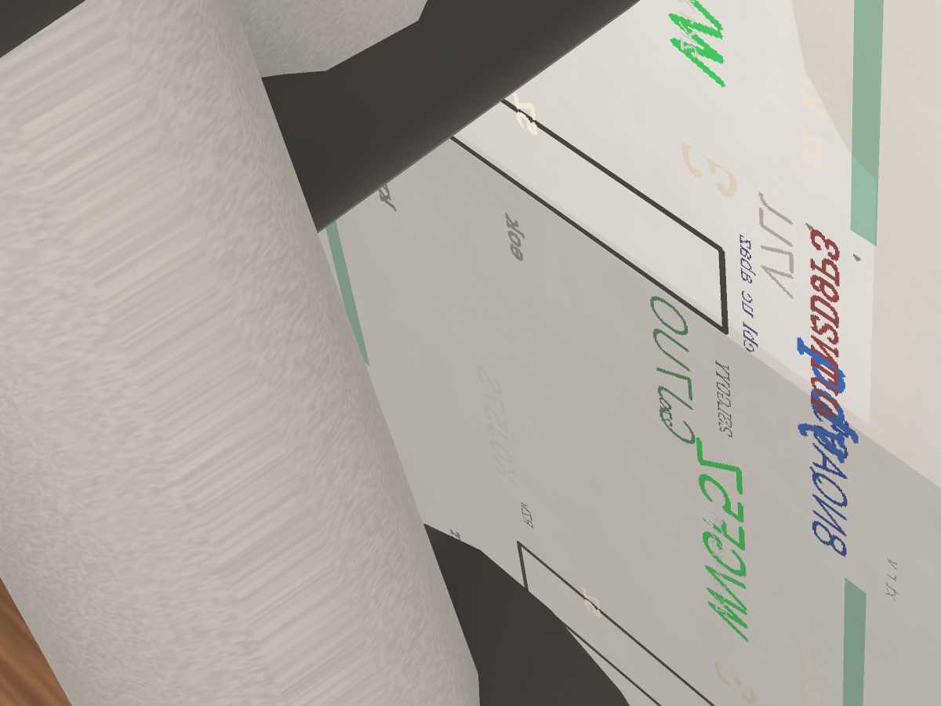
Question: The spot at x=841, y=695 nearer to the lens than the spot at x=586, y=67? (yes/no)
Answer: No

Question: Relative to the spot at x=281, y=277, how far back does the spot at x=372, y=109 sit? Tell me briefly.
Answer: 7.0 cm, approximately.

Question: What depth would a depth sensor at the camera report for the spot at x=80, y=605? Answer in a sentence.
Answer: It's 33.6 cm away.

Question: How far is the spot at x=80, y=605 from the spot at x=372, y=109? Tell me briefly.
Answer: Close to 10.3 cm.

Question: Give me the depth of the spot at x=416, y=496. Answer in a sentence.
Answer: That's 125.6 cm.

